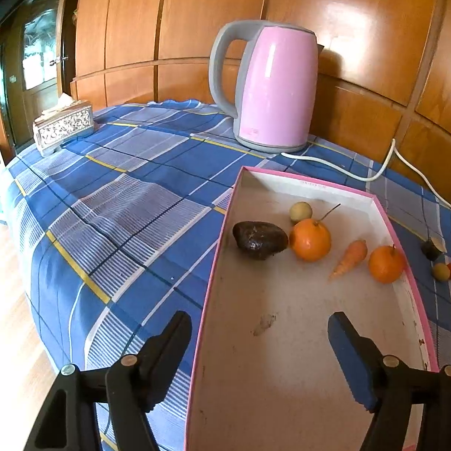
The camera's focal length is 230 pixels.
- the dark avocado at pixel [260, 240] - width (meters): 0.048
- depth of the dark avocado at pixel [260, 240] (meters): 0.197
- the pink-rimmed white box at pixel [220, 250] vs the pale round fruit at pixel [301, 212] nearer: pink-rimmed white box
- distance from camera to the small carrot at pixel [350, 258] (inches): 8.5
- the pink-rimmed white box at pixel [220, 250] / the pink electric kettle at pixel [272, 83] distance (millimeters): 295
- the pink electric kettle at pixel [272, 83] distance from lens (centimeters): 29.4
